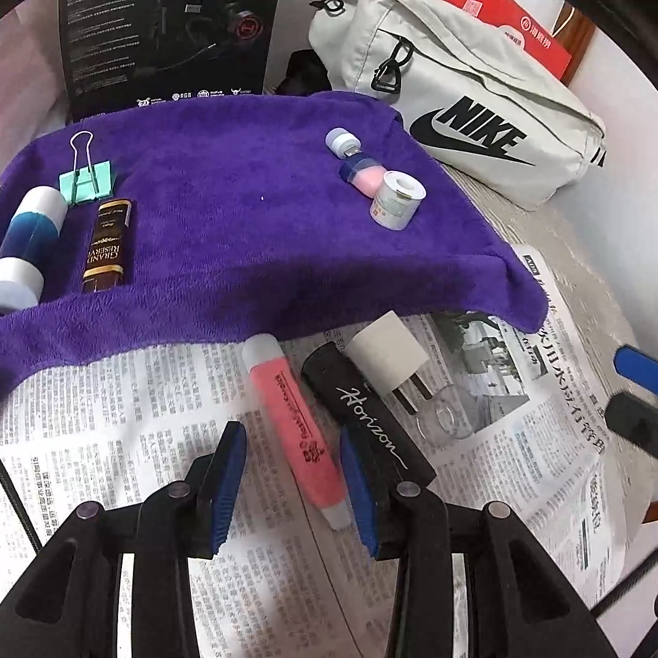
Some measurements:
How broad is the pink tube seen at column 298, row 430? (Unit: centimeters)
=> 1.6 cm
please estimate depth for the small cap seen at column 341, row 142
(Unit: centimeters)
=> 20.5 cm
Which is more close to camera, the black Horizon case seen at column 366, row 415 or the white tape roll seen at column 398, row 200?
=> The black Horizon case
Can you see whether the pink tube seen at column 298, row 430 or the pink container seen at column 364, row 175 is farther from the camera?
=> The pink container
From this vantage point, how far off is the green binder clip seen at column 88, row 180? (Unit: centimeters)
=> 15.6 cm
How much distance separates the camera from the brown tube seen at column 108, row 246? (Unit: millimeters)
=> 140 mm
